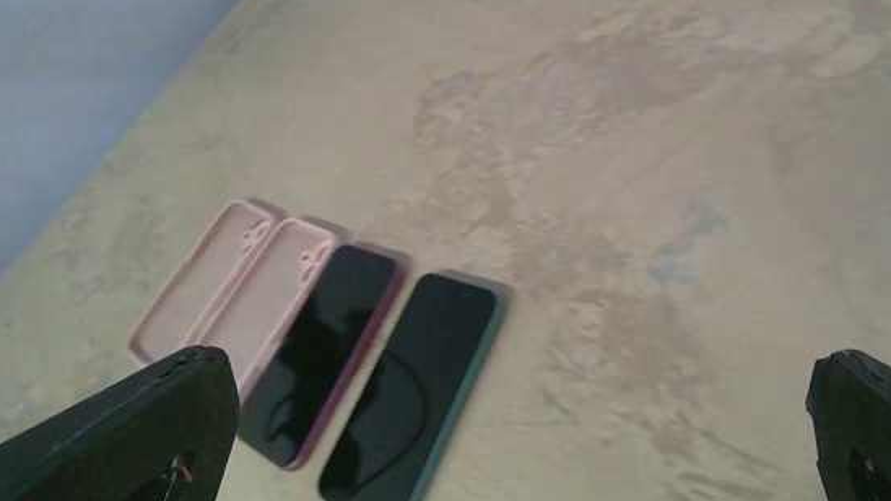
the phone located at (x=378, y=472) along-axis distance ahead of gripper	172 mm.
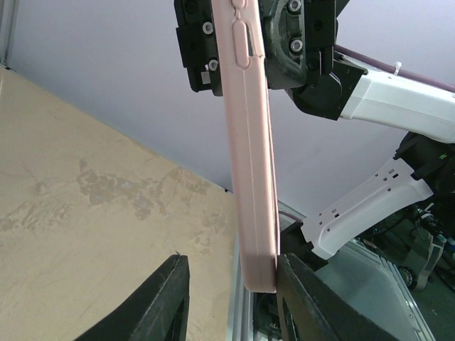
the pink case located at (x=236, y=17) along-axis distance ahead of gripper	13 mm.
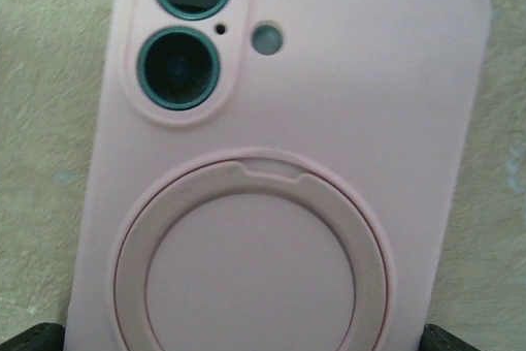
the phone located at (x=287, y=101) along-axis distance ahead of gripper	9 mm.
